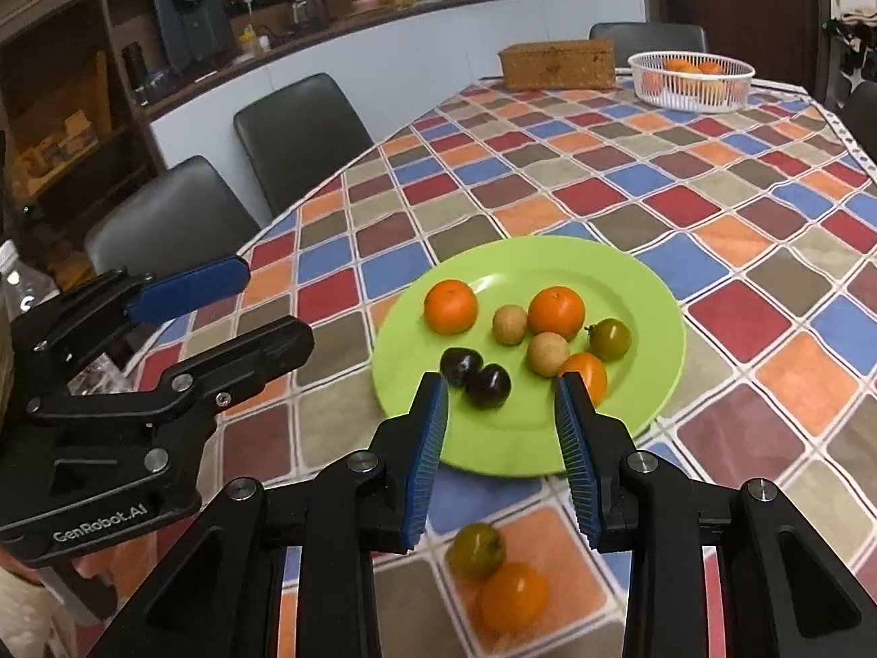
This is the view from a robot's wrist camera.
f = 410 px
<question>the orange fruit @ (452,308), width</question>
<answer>3.9 cm.</answer>
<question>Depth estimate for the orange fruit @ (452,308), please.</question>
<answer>29.7 cm.</answer>
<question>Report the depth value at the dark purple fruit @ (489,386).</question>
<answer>24.5 cm.</answer>
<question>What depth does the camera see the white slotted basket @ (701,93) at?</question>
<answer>64.2 cm.</answer>
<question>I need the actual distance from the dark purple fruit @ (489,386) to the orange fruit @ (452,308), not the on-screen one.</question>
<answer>7.3 cm.</answer>
